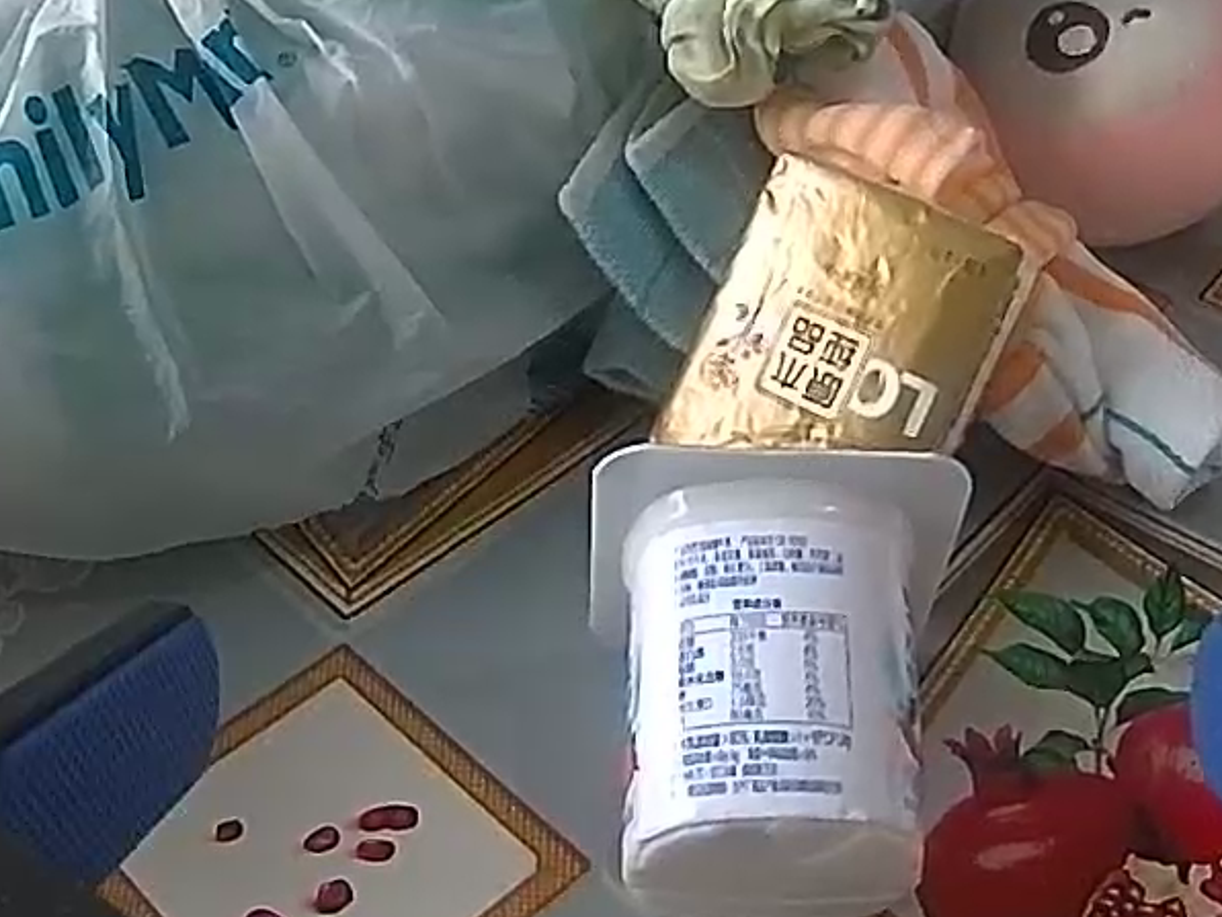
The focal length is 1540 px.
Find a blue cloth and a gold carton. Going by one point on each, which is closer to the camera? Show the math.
Blue cloth: pixel (630, 214), depth ≈ 31.7 cm
Gold carton: pixel (845, 347), depth ≈ 28.2 cm
Comparison: 28.2 < 31.7
Closer: gold carton
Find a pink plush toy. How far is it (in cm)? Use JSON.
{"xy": [1132, 60], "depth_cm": 34.8}
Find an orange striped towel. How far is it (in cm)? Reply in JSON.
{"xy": [1071, 327], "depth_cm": 29.9}
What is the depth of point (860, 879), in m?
0.22
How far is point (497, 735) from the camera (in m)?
0.27
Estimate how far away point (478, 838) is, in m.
0.25
